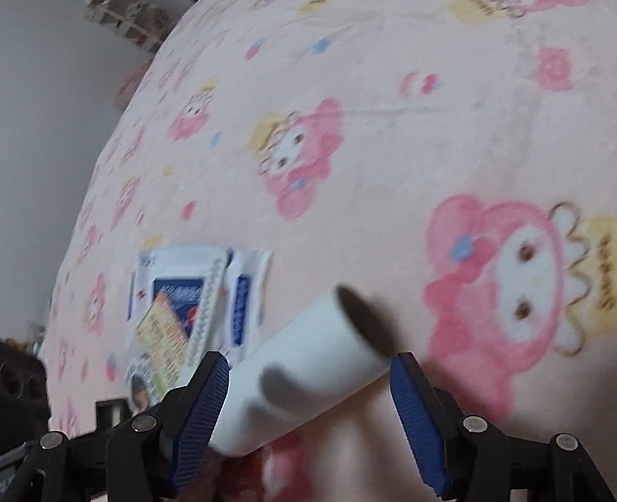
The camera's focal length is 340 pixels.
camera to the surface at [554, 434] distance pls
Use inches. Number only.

3.1

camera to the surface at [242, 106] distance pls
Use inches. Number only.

11.5

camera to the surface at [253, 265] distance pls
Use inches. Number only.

8.3

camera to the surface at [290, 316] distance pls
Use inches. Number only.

7.1

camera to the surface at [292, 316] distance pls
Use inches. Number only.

7.1

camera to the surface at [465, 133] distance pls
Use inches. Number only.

5.6

